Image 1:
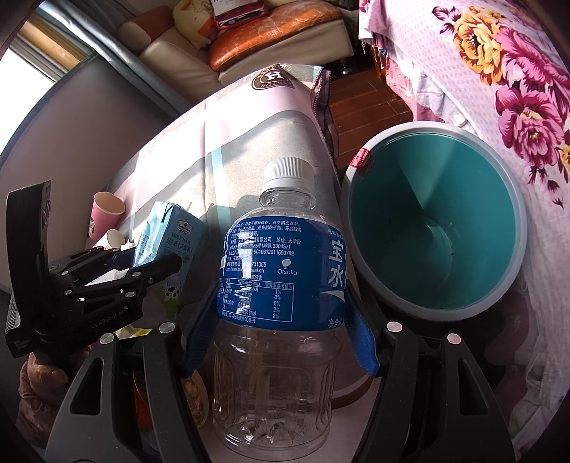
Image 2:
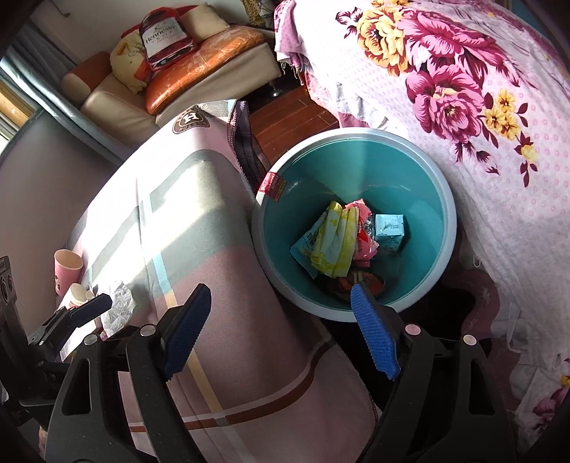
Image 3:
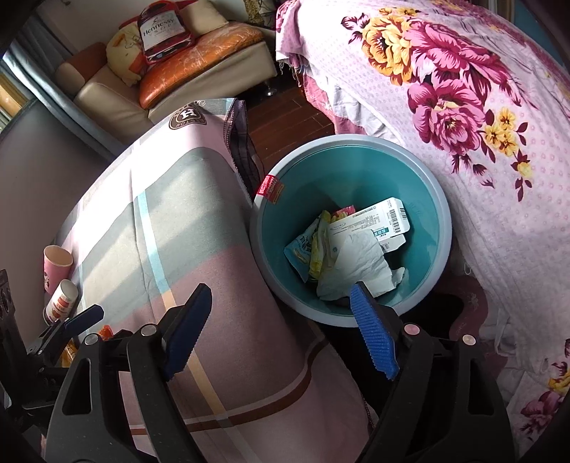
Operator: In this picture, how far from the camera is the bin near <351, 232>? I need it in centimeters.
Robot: 33.6
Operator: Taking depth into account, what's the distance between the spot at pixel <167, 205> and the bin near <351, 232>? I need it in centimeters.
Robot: 26.8
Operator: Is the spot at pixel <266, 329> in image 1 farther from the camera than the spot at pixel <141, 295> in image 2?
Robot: No.
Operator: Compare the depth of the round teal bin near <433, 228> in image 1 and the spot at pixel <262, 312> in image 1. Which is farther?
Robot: round teal bin near <433, 228> in image 1
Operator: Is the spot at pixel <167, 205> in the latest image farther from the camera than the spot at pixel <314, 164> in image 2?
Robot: No.
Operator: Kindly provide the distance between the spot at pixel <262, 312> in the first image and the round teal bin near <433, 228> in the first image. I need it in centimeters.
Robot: 44.5
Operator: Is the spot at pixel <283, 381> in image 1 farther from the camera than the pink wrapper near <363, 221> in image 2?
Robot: No.
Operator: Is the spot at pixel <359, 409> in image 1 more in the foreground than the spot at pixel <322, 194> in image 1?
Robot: Yes.
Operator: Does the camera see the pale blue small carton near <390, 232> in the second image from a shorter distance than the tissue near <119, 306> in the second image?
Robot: No.
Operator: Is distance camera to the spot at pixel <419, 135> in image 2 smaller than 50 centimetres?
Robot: Yes.
